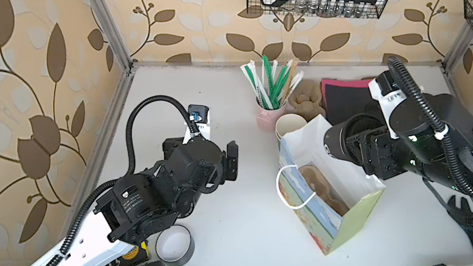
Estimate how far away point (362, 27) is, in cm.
114.1
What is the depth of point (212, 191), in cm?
51.3
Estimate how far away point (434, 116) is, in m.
0.34
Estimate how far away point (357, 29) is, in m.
1.16
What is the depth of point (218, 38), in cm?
117.4
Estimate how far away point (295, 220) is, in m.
0.88
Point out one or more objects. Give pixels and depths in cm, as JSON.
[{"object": "brown pulp cup carrier", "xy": [318, 182], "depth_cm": 90.6}, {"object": "cup of wrapped straws", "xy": [271, 84], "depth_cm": 99.1}, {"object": "yellow black tape measure", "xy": [134, 256], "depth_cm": 79.5}, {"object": "grey duct tape roll", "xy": [175, 245], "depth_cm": 84.1}]
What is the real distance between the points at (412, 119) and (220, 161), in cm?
26.7
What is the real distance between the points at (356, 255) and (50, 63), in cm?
89.0
